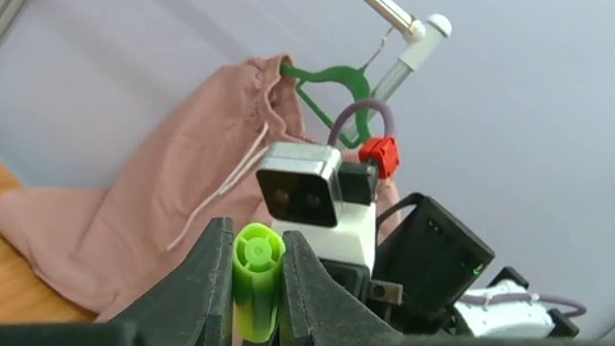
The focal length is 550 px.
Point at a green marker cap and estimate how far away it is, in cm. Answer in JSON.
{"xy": [257, 286], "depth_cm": 12.0}
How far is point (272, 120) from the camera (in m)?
0.665
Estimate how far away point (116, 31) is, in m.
0.884
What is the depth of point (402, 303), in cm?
33.6
